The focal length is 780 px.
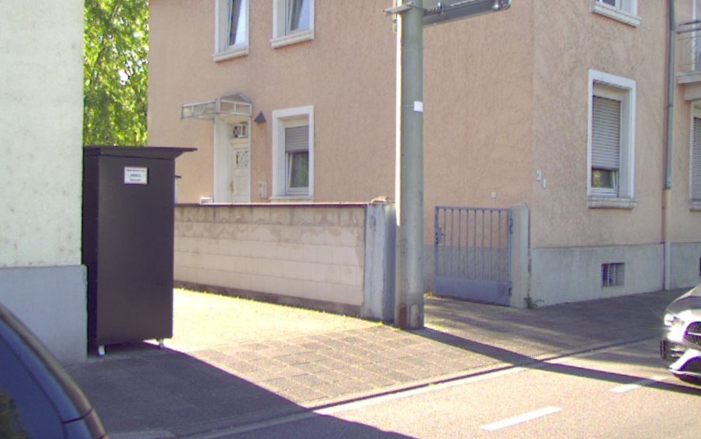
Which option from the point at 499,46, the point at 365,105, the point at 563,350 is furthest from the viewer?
the point at 365,105

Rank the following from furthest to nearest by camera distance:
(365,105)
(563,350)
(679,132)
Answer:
(679,132) → (365,105) → (563,350)

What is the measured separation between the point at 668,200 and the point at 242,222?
8.70 m

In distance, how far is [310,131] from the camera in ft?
52.6

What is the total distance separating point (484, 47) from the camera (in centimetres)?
1307

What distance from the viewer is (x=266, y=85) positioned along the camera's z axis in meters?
16.9

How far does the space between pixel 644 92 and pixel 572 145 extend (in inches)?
107

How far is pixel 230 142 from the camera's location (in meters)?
18.4

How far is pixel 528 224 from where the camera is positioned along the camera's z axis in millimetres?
12384

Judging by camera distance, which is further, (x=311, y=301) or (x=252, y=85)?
(x=252, y=85)

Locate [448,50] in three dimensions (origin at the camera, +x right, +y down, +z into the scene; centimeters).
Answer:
(167, -280, 1359)

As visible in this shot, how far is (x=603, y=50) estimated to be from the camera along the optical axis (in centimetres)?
1392

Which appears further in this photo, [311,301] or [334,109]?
[334,109]

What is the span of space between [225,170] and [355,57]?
4933 millimetres

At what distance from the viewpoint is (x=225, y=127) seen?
1839cm

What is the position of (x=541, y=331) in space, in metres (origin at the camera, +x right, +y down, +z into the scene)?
(2.42, 1.37, 10.22)

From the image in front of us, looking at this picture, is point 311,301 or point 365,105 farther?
point 365,105

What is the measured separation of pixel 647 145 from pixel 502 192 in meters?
3.95

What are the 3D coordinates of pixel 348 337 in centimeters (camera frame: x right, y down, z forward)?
(-3, 127, 873)

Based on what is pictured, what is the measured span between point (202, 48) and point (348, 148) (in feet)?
18.7

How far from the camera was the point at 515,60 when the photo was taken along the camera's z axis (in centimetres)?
1268

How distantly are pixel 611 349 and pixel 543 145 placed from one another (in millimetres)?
4186

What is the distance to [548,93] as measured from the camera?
12679 millimetres
